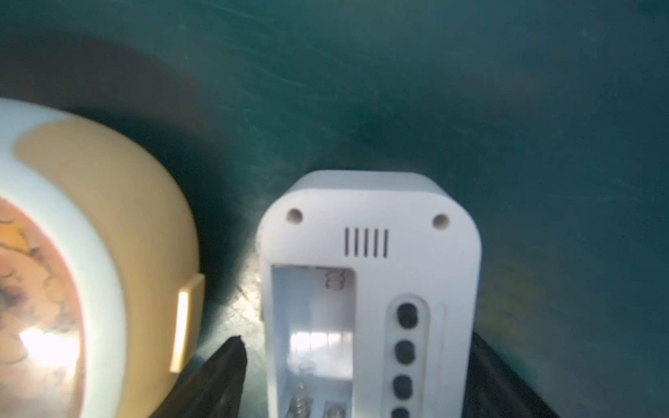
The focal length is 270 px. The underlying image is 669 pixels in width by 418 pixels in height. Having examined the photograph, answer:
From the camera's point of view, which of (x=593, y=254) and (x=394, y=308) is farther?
(x=593, y=254)

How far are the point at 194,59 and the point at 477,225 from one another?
0.106m

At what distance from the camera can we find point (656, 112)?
0.259 feet

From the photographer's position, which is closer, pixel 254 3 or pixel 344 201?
pixel 344 201

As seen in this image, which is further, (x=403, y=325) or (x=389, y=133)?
(x=389, y=133)

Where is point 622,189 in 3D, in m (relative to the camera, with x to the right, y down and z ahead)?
(0.092, -0.006, 0.084)

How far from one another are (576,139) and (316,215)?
0.278 feet

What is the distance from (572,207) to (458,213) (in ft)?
0.187

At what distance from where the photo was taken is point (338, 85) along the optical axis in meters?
0.086

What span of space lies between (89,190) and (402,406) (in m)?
0.092

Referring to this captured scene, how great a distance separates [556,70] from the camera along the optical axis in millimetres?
80

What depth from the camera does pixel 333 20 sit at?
0.083 metres

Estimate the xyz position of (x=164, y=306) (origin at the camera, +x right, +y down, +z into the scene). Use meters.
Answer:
(-0.047, 0.025, 0.076)

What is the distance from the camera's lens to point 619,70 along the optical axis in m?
0.078

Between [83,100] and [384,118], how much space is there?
103mm

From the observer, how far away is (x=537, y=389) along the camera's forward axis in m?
0.101

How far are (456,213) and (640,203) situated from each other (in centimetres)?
7.5

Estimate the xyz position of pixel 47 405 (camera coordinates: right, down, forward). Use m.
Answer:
(-0.072, 0.046, 0.071)

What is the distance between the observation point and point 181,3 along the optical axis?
86mm

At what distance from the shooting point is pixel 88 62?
9.3cm

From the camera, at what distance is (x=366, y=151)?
90mm
